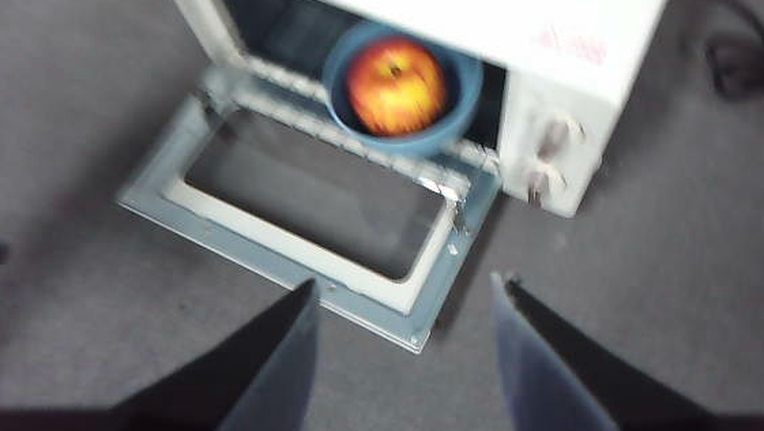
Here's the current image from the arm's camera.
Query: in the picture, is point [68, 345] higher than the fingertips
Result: no
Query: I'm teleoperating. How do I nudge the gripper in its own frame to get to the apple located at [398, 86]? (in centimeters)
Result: 1 cm left, 3 cm down and 32 cm forward
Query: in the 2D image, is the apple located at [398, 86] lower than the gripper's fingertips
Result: no
